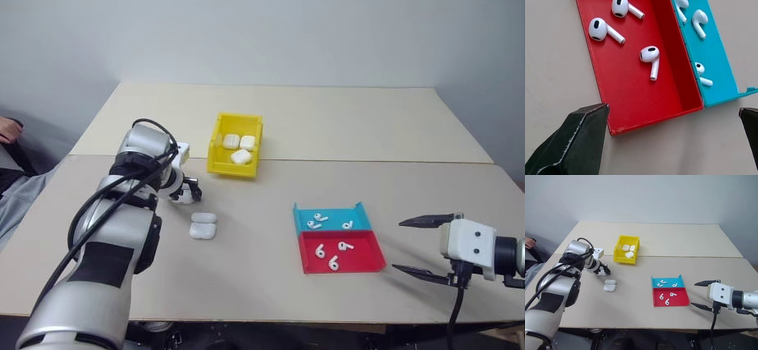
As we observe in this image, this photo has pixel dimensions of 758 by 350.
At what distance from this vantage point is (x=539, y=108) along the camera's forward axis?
0.502 feet

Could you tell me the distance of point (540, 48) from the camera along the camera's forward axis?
0.17 meters

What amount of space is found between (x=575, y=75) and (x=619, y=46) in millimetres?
46

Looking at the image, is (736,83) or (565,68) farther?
(736,83)

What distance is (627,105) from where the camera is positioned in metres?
0.17

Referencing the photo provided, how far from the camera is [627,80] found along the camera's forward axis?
7.19 inches

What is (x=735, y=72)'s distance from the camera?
0.23 metres

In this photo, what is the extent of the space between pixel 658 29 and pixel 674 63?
0.125 ft

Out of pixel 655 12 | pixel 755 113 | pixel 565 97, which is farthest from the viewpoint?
pixel 655 12

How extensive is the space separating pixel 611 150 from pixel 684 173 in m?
0.07

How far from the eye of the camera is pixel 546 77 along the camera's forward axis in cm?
16.2

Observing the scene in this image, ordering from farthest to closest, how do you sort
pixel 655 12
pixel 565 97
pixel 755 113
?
1. pixel 655 12
2. pixel 565 97
3. pixel 755 113

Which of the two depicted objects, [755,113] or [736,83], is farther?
[736,83]

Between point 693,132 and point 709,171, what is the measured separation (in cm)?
3.6

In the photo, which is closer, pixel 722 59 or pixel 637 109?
pixel 637 109

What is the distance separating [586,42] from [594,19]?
0.02 m

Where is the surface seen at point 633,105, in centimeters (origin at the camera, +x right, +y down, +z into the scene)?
(-0.7, 1.5, 17.6)

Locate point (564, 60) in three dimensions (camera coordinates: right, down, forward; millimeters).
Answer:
(-59, -21, 171)

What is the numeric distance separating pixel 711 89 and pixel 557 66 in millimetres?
140

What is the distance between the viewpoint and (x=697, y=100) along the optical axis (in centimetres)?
16.9

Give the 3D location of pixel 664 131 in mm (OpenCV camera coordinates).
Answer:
(20, 38, 179)

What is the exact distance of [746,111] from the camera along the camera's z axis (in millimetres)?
93

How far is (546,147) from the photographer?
0.207 ft
